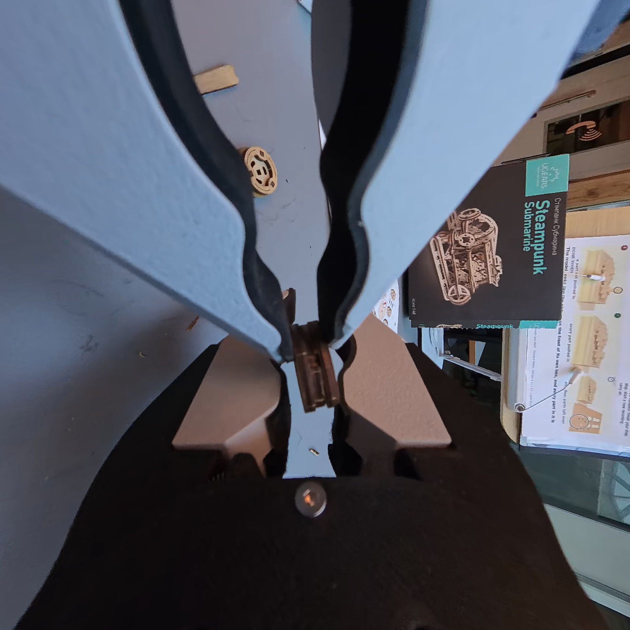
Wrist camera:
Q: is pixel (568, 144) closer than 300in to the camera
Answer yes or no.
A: yes
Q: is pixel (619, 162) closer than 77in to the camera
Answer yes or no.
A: no
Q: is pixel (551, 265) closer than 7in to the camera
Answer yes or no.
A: no
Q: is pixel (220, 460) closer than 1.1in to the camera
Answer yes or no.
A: no
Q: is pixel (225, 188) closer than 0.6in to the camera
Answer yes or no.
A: no
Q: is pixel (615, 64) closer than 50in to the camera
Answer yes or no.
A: no
